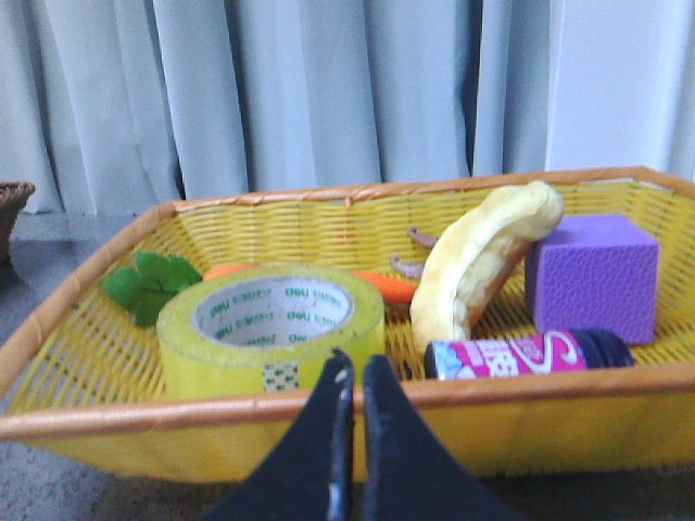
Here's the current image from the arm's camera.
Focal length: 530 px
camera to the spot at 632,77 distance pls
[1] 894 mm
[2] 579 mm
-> 2
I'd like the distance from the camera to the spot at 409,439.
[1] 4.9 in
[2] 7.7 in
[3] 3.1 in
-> 3
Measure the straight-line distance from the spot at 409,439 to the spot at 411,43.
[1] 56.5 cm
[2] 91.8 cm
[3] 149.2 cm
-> 1
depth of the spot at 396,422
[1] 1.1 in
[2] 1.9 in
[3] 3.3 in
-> 3
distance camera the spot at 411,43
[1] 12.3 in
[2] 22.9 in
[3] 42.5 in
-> 2
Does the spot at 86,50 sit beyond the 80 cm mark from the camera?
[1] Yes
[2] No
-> 2
